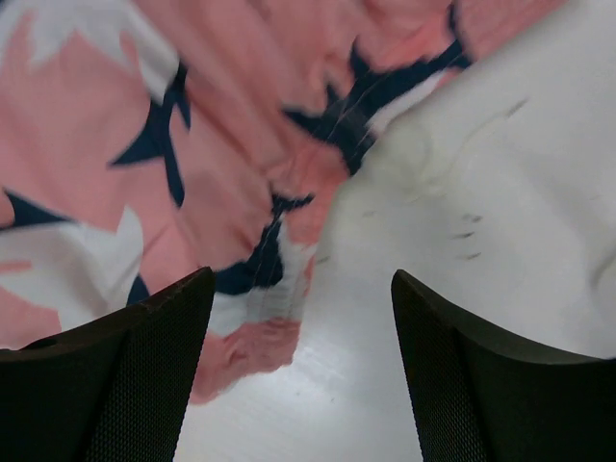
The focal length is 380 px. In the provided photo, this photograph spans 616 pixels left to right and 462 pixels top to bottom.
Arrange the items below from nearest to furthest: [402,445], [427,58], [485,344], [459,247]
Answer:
1. [485,344]
2. [427,58]
3. [459,247]
4. [402,445]

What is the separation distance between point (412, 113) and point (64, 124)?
173 mm

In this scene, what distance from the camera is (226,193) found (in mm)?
189

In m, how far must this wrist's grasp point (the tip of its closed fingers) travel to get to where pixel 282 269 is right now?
0.06

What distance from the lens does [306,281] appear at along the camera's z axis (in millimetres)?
211

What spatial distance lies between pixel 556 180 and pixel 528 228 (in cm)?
3.0

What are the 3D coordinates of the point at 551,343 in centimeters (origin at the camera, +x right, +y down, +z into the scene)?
(15.3, 7.2, 23.6)

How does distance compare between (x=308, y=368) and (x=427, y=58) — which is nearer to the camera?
(x=427, y=58)

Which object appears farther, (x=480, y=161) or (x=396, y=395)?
(x=396, y=395)

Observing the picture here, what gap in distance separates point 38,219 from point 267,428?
18.0cm

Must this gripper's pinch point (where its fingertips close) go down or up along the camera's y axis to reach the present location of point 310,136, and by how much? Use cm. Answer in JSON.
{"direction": "up", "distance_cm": 6.6}

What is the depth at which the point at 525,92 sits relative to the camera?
191mm

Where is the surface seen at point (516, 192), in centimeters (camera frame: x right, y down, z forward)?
(11.3, -2.1, 20.6)

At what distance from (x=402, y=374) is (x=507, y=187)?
0.425ft

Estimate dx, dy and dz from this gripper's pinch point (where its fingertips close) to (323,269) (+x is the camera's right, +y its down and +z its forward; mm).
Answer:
(11, 2, 62)

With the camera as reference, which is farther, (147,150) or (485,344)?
(147,150)

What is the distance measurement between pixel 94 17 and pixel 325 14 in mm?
106

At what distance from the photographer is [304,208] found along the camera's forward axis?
0.20 meters

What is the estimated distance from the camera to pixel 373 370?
0.23 metres

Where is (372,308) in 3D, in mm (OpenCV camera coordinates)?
(34, 46, 220)

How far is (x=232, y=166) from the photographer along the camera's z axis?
0.19 meters

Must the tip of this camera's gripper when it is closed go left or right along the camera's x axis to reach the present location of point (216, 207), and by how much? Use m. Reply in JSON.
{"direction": "left", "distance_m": 0.044}

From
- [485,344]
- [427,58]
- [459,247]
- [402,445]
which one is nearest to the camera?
[485,344]

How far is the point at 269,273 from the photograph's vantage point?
20.5 cm

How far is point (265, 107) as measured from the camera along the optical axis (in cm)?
18.2

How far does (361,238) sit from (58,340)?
0.15 m

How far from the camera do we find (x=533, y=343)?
77 mm
